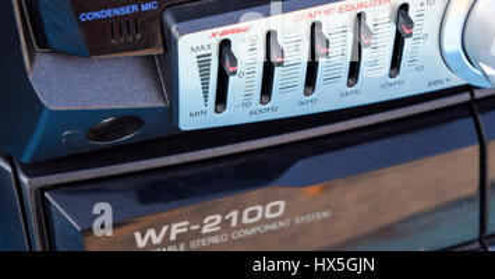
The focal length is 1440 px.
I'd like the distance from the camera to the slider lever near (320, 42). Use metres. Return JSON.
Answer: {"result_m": 0.419}
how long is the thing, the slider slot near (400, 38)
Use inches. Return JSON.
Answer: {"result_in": 0.9}
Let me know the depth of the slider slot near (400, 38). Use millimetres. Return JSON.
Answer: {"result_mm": 433}
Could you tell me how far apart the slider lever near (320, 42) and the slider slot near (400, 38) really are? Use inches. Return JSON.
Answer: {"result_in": 1.1}
